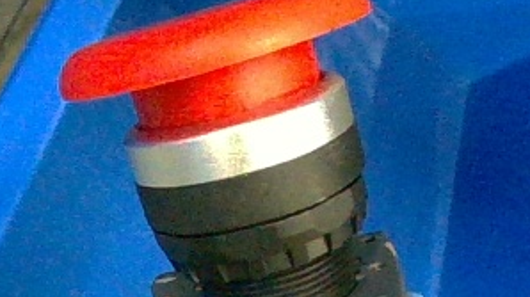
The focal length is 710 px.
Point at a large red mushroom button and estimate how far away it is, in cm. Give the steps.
Position in the image: (219, 57)
Endpoints: (205, 9), (237, 122)
Apparent size = √((237 - 205)² + (122 - 9)²) = 117 px
Real size ≈ 1.3 cm
Depth = focal length · real size / apparent size = 710 · 1.3 / 117 = 7.9 cm
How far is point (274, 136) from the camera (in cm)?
7.9
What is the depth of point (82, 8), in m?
0.214
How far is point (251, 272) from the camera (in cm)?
8.5
